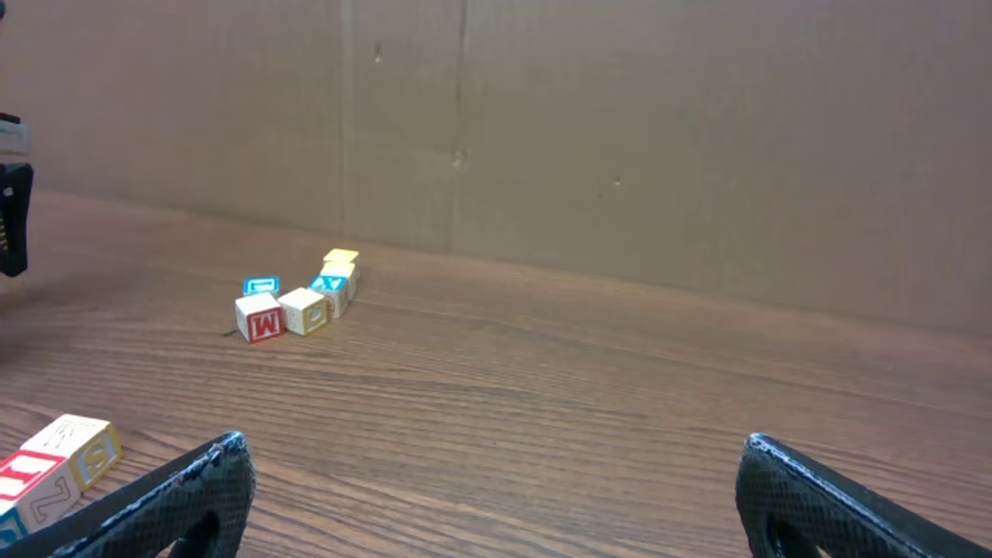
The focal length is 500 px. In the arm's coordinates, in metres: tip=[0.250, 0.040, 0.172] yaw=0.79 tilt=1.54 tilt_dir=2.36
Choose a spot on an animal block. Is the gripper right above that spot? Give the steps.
Animal block: pixel (256, 309)
Spot straight below the gripper: below the image
Error right in the image ≈ -0.190 m
Error up in the image ≈ 0.304 m
Image right, in the arm's axes = (cos(yaw), sin(yaw)) = (cos(0.79), sin(0.79)) = (0.704, 0.710)
Image up, in the arm's axes = (-sin(yaw), cos(yaw)) = (-0.710, 0.704)
Move = error right * image right + error up * image up = -0.190 * (0.704, 0.710) + 0.304 * (-0.710, 0.704) = (-0.350, 0.079) m
Target = tip + move = (0.250, 0.040) + (-0.350, 0.079) = (-0.100, 0.119) m
Length of the move = sqrt((-0.350)^2 + 0.079^2) = 0.359 m
Lined up (within 0.02 m)? 0.359 >= 0.02, so no
